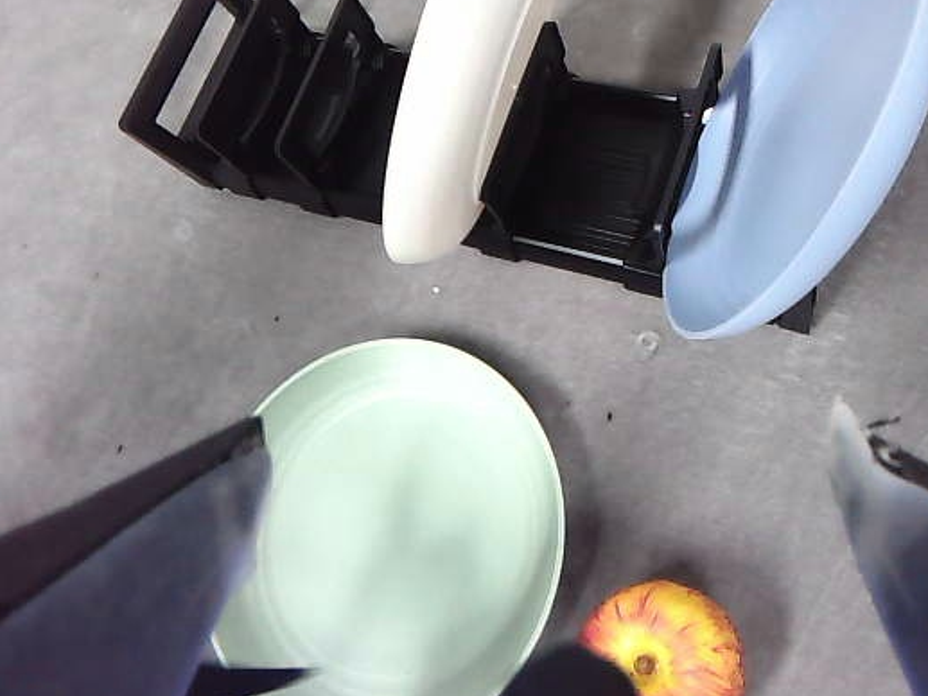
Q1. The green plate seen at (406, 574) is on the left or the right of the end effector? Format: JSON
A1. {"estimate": "left"}

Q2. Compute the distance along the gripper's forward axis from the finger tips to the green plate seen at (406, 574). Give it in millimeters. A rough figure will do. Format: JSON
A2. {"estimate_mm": 218}

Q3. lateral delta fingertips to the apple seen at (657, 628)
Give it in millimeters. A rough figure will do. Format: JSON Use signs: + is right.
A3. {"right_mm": 40}

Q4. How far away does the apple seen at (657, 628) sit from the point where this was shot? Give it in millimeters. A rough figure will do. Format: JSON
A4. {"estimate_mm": 325}

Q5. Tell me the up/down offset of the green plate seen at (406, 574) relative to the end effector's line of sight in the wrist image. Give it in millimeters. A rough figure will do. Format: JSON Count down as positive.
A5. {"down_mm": 217}

